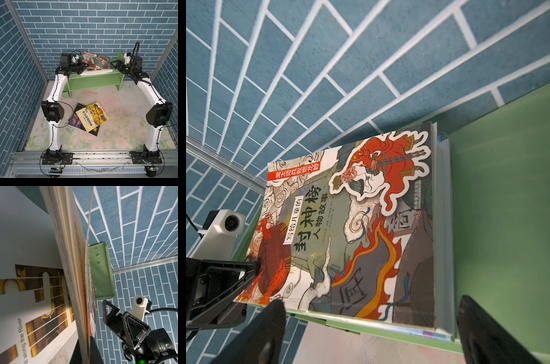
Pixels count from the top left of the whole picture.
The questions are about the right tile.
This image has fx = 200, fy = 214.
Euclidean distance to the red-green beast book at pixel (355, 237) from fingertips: 10.2cm
